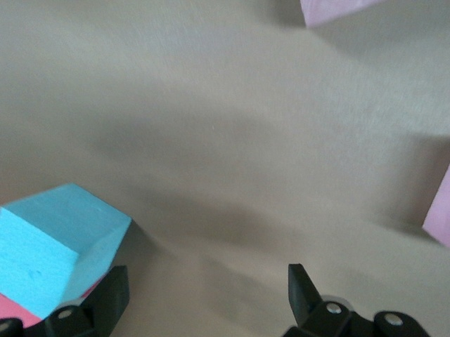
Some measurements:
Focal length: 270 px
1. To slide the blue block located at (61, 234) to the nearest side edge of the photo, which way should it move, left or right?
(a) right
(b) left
(b)
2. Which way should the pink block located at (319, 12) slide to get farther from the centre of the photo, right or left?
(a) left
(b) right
(b)
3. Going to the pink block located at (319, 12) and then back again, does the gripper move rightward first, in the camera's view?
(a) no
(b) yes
(b)
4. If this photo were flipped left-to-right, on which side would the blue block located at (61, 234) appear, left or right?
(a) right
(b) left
(a)
